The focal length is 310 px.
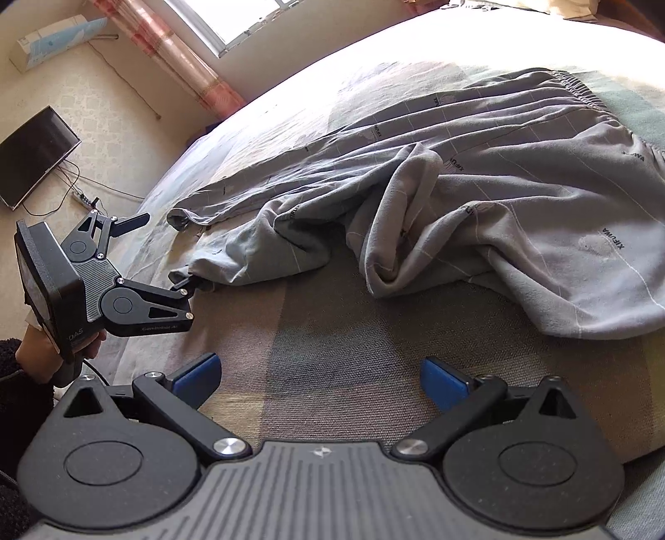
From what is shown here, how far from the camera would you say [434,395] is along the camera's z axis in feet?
0.385

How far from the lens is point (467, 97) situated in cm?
26.7

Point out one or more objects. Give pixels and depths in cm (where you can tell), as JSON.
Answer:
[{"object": "dark screen", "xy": [33, 158]}, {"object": "patterned bedsheet", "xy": [332, 332], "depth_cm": 21.3}, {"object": "bunched cuff", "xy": [187, 272]}, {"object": "crumpled cloth", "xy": [415, 249], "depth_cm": 16.8}, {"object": "elastic waistband", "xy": [570, 83]}]

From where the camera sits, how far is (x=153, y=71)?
1987mm

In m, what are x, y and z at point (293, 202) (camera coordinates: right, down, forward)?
(-0.026, -0.076, 0.274)

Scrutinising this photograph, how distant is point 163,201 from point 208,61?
2074 millimetres

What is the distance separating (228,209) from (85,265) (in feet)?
0.846

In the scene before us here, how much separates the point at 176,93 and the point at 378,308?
2993 millimetres

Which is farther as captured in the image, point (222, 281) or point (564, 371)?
point (222, 281)

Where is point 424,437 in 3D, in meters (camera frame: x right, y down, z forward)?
(0.023, 0.034, 0.061)

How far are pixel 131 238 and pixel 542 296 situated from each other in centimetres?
114.8

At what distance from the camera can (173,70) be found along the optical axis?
202.0cm

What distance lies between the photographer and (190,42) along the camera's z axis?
189.7 cm

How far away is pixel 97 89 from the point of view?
5.431 ft

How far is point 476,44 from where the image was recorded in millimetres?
391

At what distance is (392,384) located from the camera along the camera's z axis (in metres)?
0.166

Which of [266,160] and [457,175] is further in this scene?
[266,160]

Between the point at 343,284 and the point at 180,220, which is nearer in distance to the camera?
the point at 343,284
